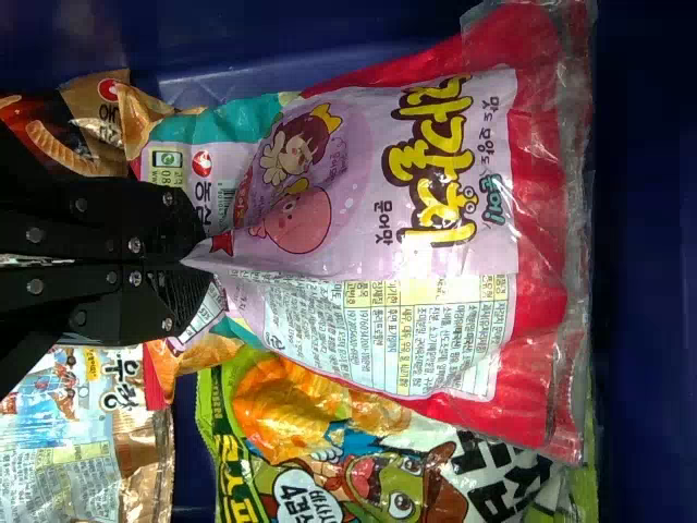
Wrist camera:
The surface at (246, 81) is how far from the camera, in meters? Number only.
0.282

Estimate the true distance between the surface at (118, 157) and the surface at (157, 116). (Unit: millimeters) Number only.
82

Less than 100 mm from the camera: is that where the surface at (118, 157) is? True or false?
false

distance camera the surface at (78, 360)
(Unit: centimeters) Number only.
25.8

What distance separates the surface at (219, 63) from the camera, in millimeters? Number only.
275

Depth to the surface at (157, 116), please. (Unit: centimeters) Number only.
19.8

